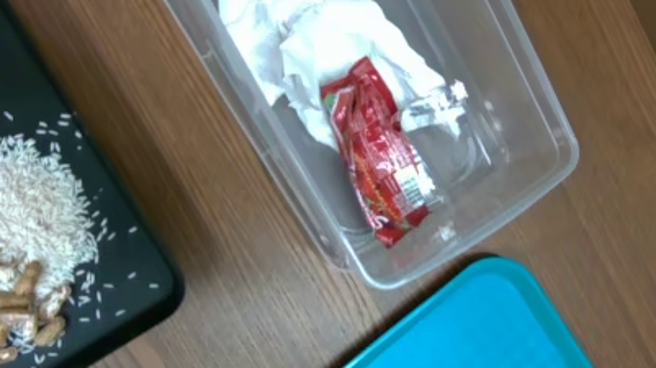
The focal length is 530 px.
Operator: Does the red wrapper stretch wider than 0.03 meters? True or false?
Robot: True
Operator: Please, the length of the red wrapper (meters)? Answer in a sentence.
Robot: The estimate for the length of the red wrapper is 0.125 meters.
